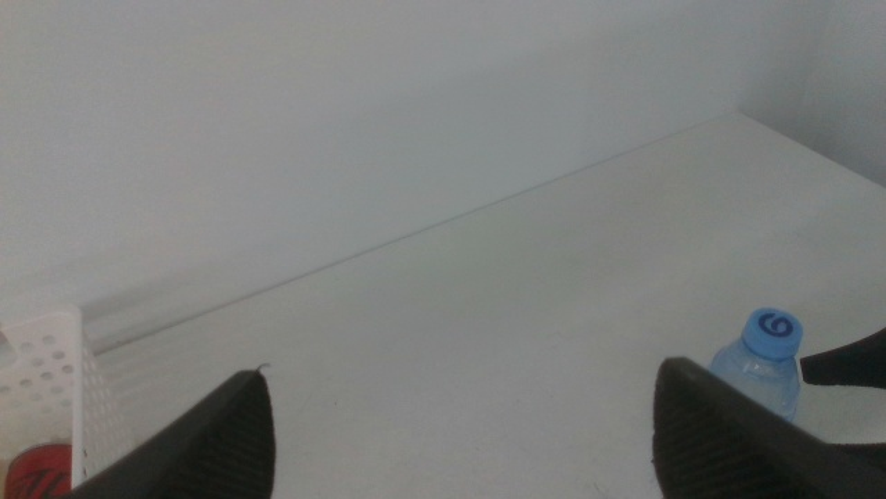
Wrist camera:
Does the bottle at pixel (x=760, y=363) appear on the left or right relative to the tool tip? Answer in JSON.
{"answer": "right"}
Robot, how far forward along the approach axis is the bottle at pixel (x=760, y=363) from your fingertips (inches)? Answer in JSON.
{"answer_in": 10.9}
